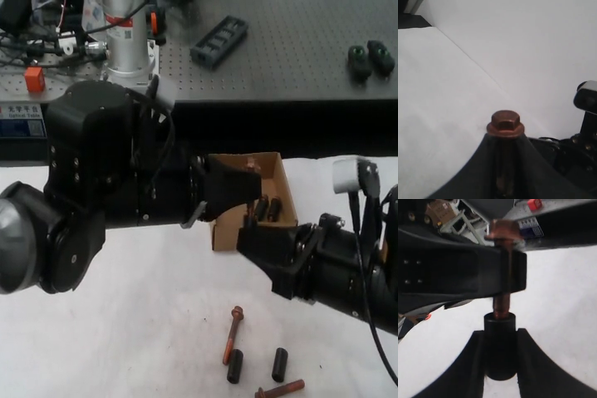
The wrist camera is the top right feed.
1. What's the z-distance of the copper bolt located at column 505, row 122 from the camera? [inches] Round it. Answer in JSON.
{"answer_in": 4}
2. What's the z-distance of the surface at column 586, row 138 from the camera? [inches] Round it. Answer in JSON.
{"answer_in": 8}
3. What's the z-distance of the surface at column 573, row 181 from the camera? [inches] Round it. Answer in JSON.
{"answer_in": 7}
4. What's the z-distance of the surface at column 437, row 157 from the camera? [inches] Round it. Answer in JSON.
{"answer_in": 14}
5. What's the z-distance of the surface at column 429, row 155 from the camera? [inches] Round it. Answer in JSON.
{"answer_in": 14}
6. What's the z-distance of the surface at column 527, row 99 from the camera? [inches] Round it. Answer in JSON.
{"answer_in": 26}
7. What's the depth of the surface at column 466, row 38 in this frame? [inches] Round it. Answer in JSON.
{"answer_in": 26}
